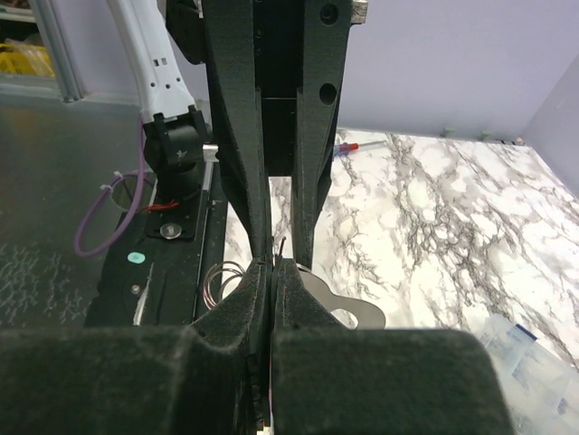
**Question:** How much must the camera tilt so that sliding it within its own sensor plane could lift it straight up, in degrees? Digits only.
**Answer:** 47

